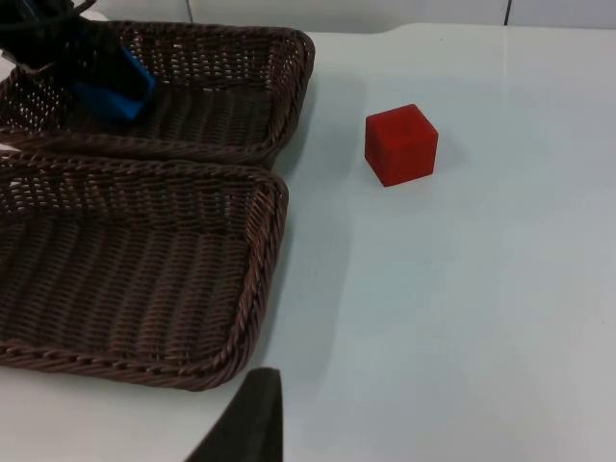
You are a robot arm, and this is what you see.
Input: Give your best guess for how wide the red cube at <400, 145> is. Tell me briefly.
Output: Best guess: 0.072m.
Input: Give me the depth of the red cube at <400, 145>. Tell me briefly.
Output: The depth is 0.509m.
